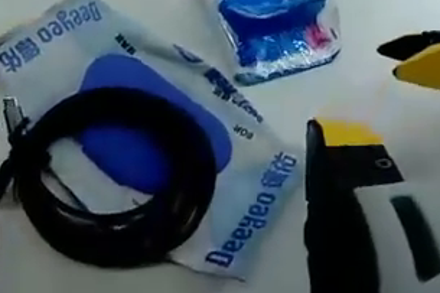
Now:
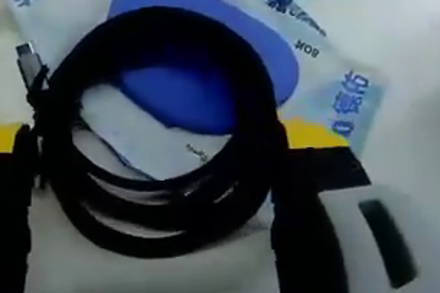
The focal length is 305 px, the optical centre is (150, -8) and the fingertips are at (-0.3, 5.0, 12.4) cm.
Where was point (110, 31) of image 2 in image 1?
[79, 101]
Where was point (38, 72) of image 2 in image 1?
[19, 122]
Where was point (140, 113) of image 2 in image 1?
[97, 170]
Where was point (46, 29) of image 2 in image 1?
[28, 92]
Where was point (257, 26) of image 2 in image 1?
[200, 110]
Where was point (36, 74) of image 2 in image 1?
[18, 123]
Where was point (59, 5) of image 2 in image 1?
[40, 74]
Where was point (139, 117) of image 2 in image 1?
[95, 173]
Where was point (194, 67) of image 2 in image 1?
[143, 139]
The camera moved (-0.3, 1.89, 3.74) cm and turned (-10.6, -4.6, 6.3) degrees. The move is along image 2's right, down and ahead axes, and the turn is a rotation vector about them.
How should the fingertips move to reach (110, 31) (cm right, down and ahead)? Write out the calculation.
In image 1: (79, 101)
Lens distortion: too large to triangulate
Depth by eye ≈ 14.7 cm
Right of the camera = (x - centre x) · depth / focal length = (110 - 150) · 14.7 / 305 = -1.9 cm
Down from the camera = (y - centre y) · depth / focal length = (31 - (-8)) · 14.7 / 305 = 1.9 cm
Offset = (right, down, depth) - fingertips = (-1.9, 1.9, 14.7) - (-0.3, 5.0, 12.4) = (-1.6, -3.1, 2.3) cm
Between the fingers? no
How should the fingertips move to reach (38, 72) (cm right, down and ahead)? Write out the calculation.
In image 1: (19, 122)
Lens distortion: too large to triangulate
Depth by eye ≈ 13.6 cm
Right of the camera ≈ -5.4 cm
Down from the camera ≈ 3.9 cm
Offset = (right, down, depth) - fingertips = (-5.4, 3.9, 13.6) - (-0.3, 5.0, 12.4) = (-5.1, -1.1, 1.2) cm
Between the fingers? no
